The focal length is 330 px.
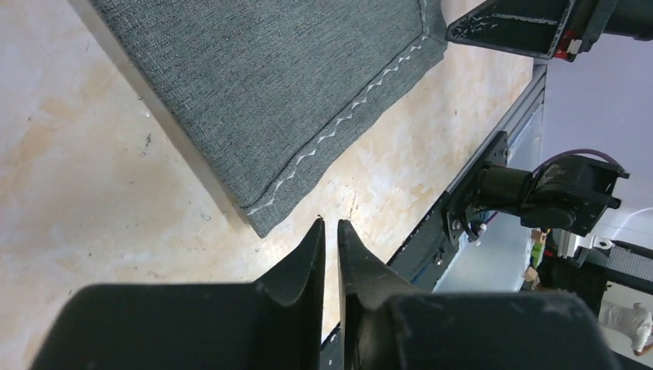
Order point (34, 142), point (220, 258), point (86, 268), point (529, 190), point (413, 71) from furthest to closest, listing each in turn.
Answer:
1. point (529, 190)
2. point (413, 71)
3. point (220, 258)
4. point (86, 268)
5. point (34, 142)

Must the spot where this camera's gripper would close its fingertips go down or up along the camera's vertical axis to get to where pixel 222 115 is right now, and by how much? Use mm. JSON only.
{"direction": "up", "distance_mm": 57}

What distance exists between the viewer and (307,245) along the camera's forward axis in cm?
11.1

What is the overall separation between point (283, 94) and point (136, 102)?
0.083 m

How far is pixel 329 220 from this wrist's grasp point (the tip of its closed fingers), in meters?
0.120

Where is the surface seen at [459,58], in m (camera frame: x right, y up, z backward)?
(0.141, 0.140, -0.366)

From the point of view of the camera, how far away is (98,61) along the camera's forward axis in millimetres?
138

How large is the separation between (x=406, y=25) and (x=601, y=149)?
58.9 centimetres

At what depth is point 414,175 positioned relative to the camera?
1.158 ft

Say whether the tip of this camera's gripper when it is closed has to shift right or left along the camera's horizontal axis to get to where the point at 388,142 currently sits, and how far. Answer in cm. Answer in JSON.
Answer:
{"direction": "right", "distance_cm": 5.2}

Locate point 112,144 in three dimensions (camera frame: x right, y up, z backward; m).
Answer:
(-0.099, 0.018, -0.148)

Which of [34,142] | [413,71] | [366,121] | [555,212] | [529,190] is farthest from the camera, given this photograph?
[529,190]

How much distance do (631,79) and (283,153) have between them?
0.646m

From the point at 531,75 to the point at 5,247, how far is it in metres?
0.683

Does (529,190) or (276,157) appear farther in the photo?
(529,190)

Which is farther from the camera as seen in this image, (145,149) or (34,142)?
(145,149)

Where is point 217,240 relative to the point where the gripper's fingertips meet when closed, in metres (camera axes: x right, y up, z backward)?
(-0.069, -0.014, -0.050)

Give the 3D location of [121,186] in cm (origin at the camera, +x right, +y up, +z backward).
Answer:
(-9.9, 0.0, -15.5)

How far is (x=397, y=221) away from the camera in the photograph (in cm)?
35.0

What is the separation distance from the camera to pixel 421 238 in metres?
0.396

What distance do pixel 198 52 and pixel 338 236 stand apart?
116 mm

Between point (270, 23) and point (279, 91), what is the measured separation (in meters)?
0.038

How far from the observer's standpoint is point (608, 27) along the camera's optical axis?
23.9cm

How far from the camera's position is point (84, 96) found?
0.449 ft

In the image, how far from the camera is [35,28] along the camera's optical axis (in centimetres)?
12.2

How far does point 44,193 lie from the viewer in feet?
0.441

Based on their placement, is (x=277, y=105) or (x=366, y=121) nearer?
(x=277, y=105)
